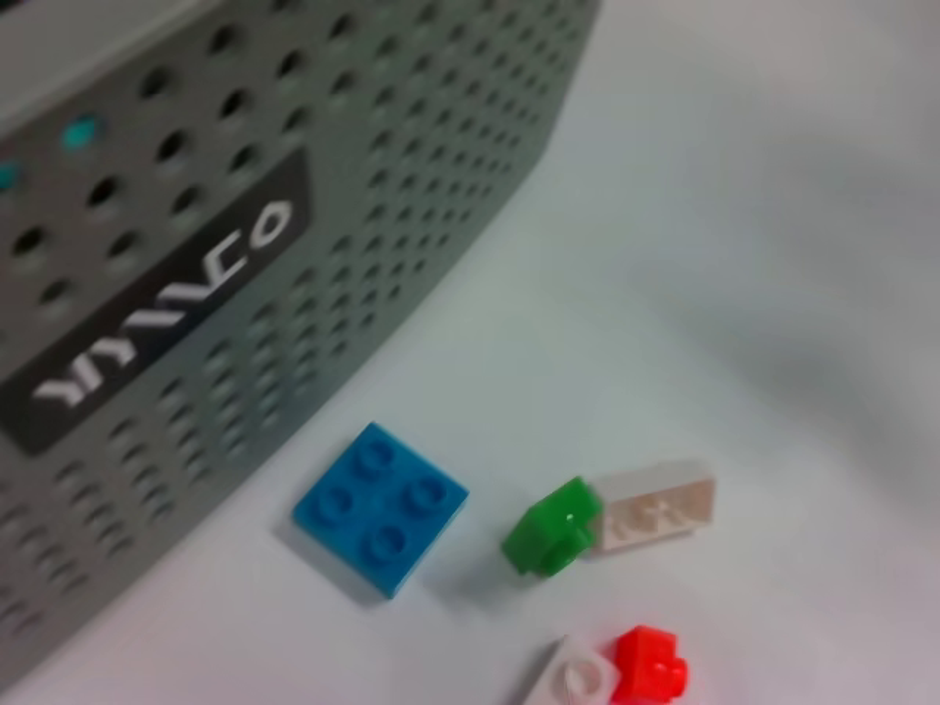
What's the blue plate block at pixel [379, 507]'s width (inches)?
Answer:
1.2
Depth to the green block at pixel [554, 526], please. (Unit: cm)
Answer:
19.9
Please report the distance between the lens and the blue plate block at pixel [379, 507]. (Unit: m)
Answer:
0.217
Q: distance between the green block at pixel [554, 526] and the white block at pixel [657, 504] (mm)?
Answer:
40
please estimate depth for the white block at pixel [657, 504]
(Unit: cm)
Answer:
22.7
